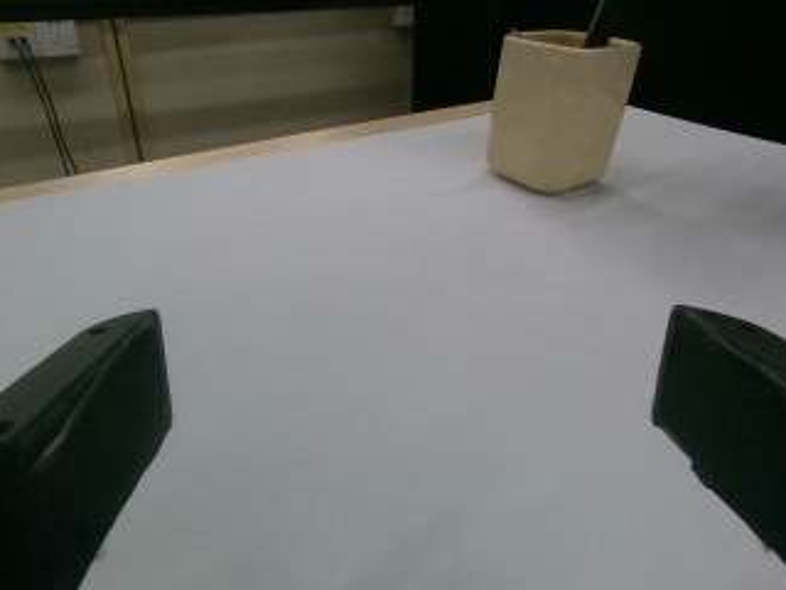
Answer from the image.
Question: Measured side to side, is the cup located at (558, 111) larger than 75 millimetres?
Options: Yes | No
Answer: Yes

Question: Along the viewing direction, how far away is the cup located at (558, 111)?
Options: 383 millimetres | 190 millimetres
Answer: 383 millimetres

